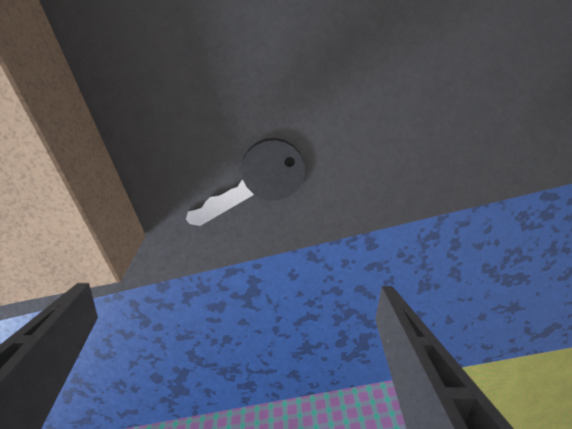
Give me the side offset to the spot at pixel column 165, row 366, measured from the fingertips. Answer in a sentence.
Laterally, the spot at pixel column 165, row 366 lies away from the gripper tips by 5cm left.
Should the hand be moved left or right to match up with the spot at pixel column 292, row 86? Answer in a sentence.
To center on the spot at pixel column 292, row 86, the arm must translate right.
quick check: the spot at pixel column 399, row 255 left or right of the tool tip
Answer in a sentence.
Relative to the end effector, the spot at pixel column 399, row 255 falls on the right.
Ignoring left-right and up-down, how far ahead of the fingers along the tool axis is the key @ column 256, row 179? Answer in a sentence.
The forward offset of the key @ column 256, row 179 from the gripper's fingertips along the gripper's pointing direction is 4cm.
